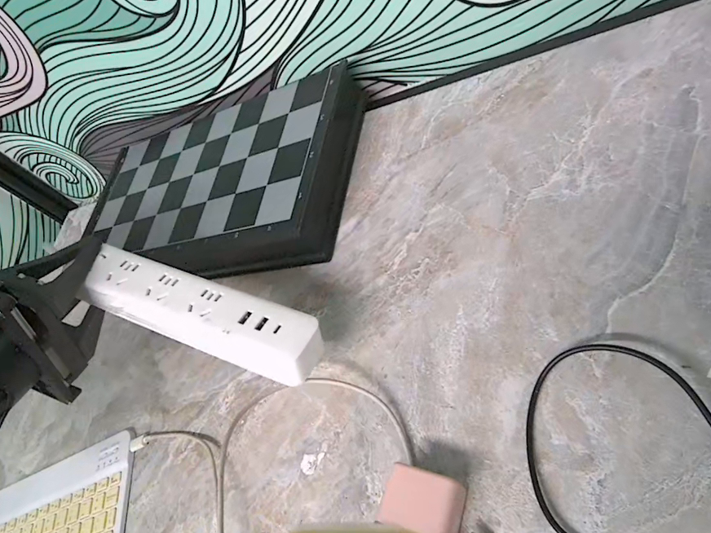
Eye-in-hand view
Going straight from the surface at (492, 463) to the surface at (293, 191) covers 25.9 cm.
The range from the camera to the surface at (293, 191) is 46.4 cm.
Between the surface at (492, 463) and the surface at (358, 323), the greater distance from the camera belongs to the surface at (358, 323).
The camera sees the surface at (49, 89) at a depth of 64.3 cm.
The range from the camera to the surface at (37, 128) is 70.9 cm.
The surface at (611, 276) appears at a camera distance of 32.3 cm.
The distance from the camera to the surface at (359, 476) is 34.8 cm.
